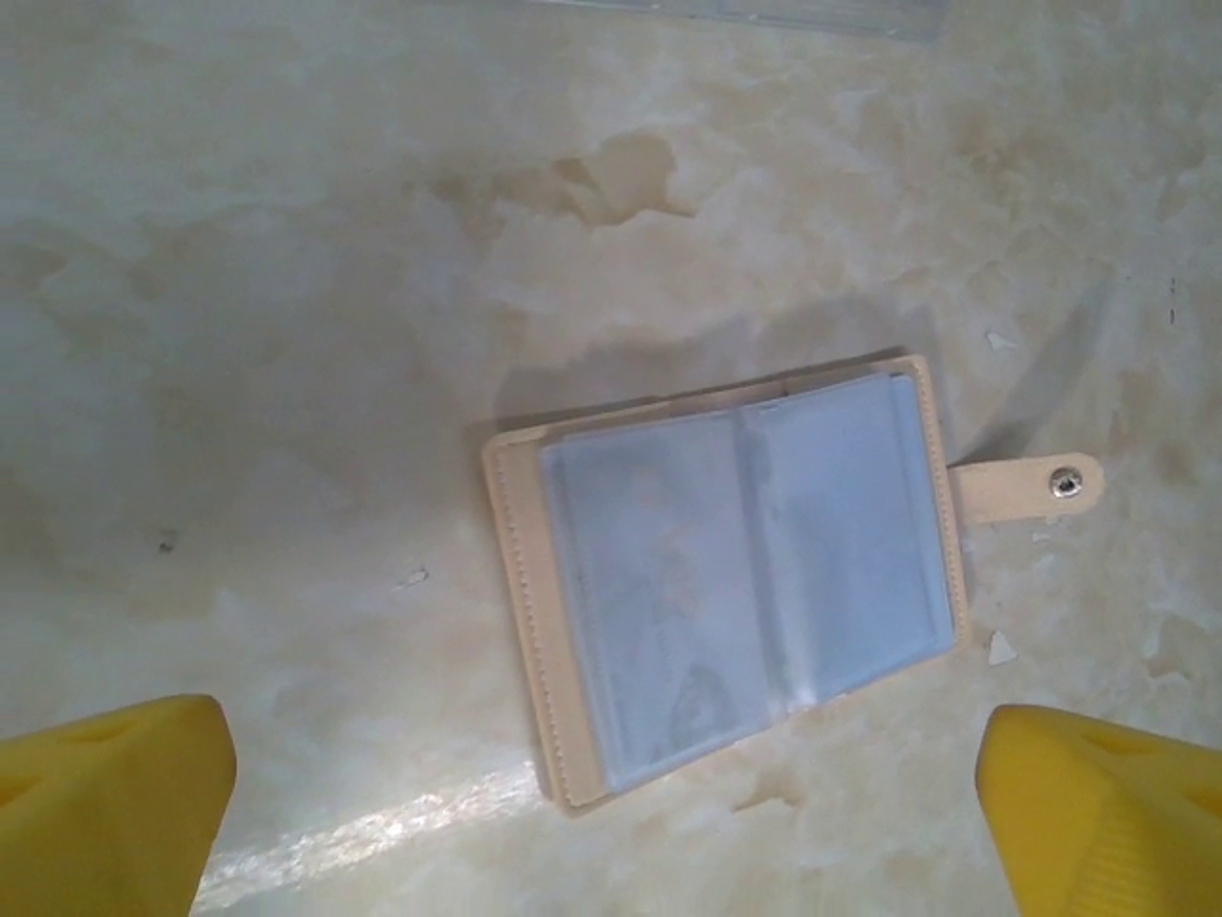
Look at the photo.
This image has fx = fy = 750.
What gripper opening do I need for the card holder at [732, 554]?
0.10 m
